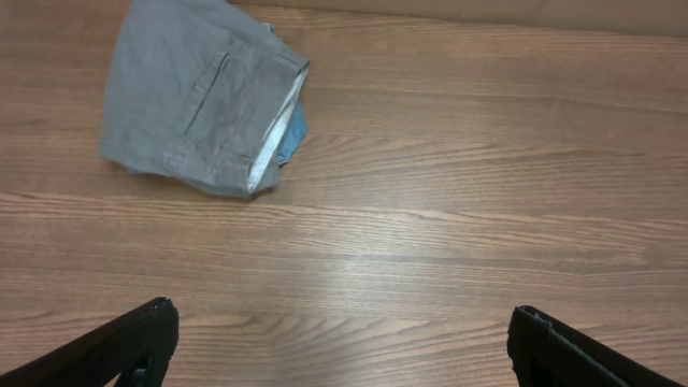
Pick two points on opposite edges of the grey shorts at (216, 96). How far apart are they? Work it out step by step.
Physical size ≈ 24.6 cm
Opposite edges: (111, 68), (289, 116)
Size in pixels = √((289 − 111)² + (116 − 68)²) = 184 px
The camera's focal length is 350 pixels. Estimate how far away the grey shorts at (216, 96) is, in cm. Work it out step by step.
Distance from the camera = focal length × physical size / size in pixels = 350 × 24.6 / 184 = 46.8 cm
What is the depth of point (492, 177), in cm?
57.2
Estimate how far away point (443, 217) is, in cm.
54.6
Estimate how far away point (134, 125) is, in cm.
45.0
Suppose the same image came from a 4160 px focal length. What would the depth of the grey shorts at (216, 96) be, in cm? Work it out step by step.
Distance from the camera = focal length × physical size / size in pixels = 4160 × 24.6 / 184 = 556.2 cm
